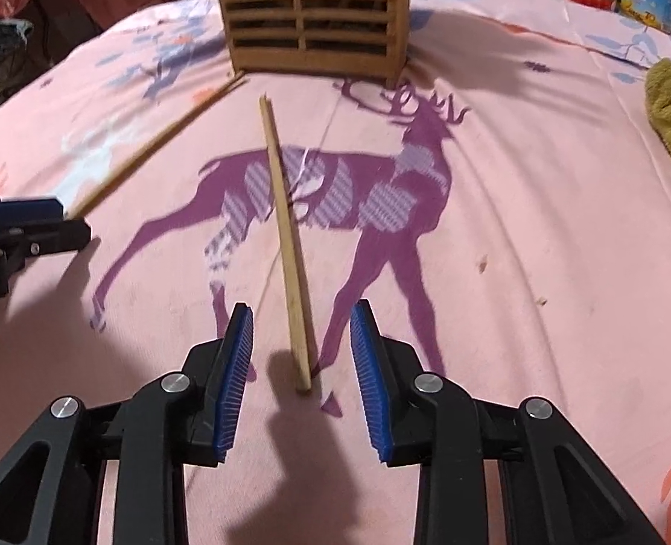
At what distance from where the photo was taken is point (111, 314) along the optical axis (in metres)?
0.148

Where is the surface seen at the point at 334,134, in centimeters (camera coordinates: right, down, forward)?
(0.0, -8.2, 21.1)

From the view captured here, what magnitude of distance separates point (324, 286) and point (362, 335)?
51mm

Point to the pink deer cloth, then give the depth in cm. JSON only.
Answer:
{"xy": [542, 207], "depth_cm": 16.4}

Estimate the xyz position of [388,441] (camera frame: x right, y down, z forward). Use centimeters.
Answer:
(1.2, 3.5, 7.2)

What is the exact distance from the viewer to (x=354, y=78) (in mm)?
254

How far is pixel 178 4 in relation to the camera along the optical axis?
0.442 m

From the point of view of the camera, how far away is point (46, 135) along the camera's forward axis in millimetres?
250

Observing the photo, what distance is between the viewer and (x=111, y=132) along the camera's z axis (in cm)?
23.5

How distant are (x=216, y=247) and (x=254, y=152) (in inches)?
2.78

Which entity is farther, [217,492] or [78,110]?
[78,110]

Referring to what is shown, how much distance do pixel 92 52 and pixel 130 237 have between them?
0.448 metres

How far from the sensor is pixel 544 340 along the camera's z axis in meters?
0.128

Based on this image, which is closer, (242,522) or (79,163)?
(242,522)

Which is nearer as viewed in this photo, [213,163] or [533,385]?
[533,385]

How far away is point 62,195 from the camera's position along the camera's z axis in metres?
0.198

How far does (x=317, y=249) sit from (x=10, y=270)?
5.51 inches

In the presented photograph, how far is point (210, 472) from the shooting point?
0.112m
